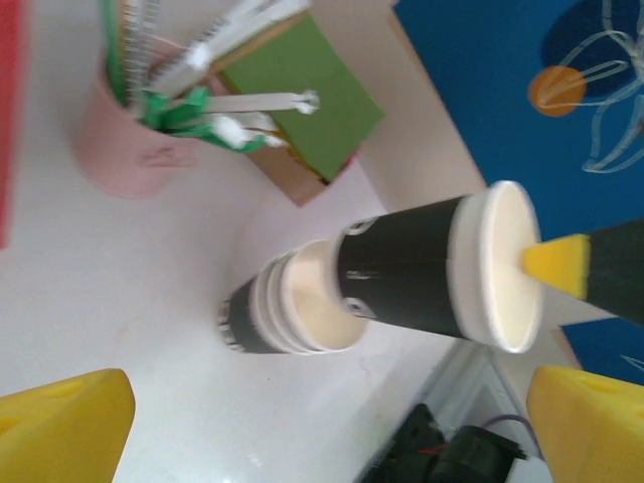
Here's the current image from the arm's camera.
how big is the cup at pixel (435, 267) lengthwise roughly 10.5 centimeters
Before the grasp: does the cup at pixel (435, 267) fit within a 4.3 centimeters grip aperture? no
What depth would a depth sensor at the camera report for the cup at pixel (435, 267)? roughly 19.0 centimeters
